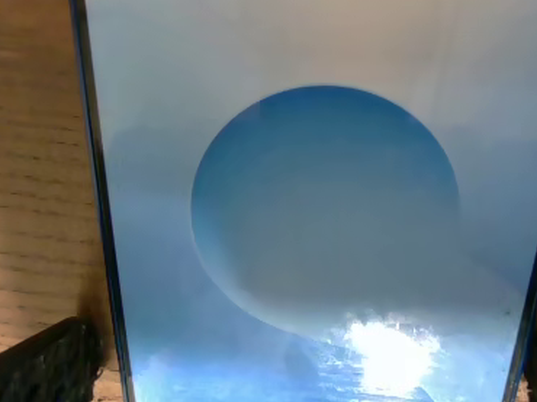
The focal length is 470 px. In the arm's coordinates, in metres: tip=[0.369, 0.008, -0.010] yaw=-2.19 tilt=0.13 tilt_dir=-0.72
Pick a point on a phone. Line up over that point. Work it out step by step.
Phone: pixel (335, 61)
Spot straight below the gripper: (310, 345)
Offset right in the picture ≈ 0.004 m
Offset up in the picture ≈ 0.057 m
Picture right, in the arm's axes = (cos(yaw), sin(yaw)) = (cos(-2.19), sin(-2.19)) = (-0.580, -0.814)
Picture up, in the arm's axes = (-sin(yaw), cos(yaw)) = (0.814, -0.580)
Move = offset right × picture right + offset up × picture up = 0.004 × (-0.580, -0.814) + 0.057 × (0.814, -0.580) = (0.044, -0.036) m
Target = tip + move = (0.369, 0.008) + (0.044, -0.036) = (0.413, -0.028) m
Distance to move = √(0.044² + (-0.036)²) = 0.057 m
Lined up already (within 0.02 m)? 0.057 ≥ 0.02, so no
